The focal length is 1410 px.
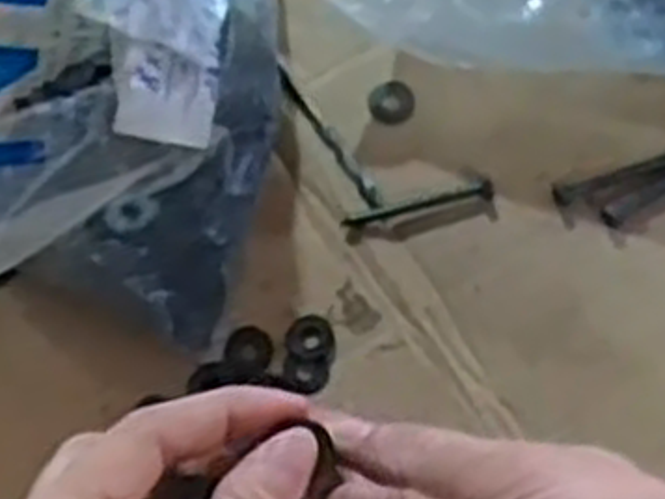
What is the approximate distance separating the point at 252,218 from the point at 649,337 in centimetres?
16.8

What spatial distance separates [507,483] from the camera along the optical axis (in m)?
0.376

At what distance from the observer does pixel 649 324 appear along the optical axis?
560 mm

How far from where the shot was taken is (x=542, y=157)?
23.06 inches

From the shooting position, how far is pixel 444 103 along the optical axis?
59.7 centimetres

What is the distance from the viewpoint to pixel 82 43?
1.652 ft

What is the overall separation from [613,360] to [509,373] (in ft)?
0.138

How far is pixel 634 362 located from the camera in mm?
557

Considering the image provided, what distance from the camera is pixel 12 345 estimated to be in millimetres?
572

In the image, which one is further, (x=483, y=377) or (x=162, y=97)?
(x=483, y=377)

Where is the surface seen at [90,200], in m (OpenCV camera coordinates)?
(-0.088, -0.018, 0.515)

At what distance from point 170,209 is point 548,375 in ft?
0.533

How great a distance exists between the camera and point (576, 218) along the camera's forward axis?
0.575 metres

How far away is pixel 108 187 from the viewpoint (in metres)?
0.517

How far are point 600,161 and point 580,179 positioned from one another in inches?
0.49

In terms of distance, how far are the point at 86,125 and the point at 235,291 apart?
113mm

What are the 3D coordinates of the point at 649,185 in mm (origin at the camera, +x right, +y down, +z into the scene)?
(131, -27, 578)

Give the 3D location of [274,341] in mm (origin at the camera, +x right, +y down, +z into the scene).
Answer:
(-23, 37, 568)

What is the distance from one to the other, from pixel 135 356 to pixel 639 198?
0.215 m
